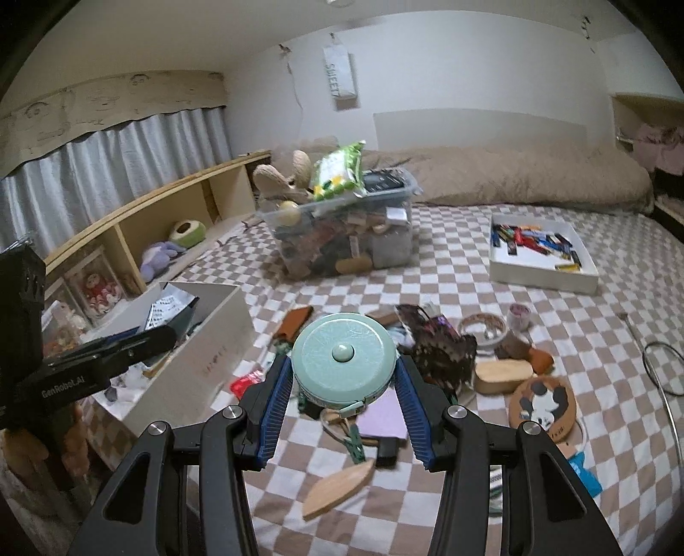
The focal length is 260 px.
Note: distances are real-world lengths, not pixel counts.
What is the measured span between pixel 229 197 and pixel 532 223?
3.830 feet

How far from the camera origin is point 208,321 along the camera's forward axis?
327 mm

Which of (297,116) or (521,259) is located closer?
(521,259)

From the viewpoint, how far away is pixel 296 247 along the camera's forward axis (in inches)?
22.76

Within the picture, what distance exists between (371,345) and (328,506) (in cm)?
19.2

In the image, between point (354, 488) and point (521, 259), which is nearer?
point (354, 488)

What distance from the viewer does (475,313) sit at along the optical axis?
39.7 cm

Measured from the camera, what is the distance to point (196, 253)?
817 mm

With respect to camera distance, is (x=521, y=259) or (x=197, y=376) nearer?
(x=197, y=376)

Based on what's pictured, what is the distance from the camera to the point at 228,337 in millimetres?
370

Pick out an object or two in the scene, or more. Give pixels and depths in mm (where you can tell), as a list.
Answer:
- full clear plastic bin (342,231)
- wooden oval box (505,374): 264 mm
- round mint-green tape measure (342,357): 107 mm
- cable (663,400)
- cartoon cork coaster (545,404): 213 mm

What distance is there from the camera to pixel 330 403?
0.326 ft

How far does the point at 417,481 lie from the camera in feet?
0.66

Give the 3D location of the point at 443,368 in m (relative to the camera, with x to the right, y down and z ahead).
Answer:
(0.114, 0.088, 0.283)

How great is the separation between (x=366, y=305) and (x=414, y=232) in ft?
1.13

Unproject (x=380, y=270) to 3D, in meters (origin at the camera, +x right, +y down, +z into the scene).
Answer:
(0.079, -0.046, 0.575)

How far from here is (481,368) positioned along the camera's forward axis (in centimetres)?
28.1

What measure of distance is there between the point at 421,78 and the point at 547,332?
1237 mm
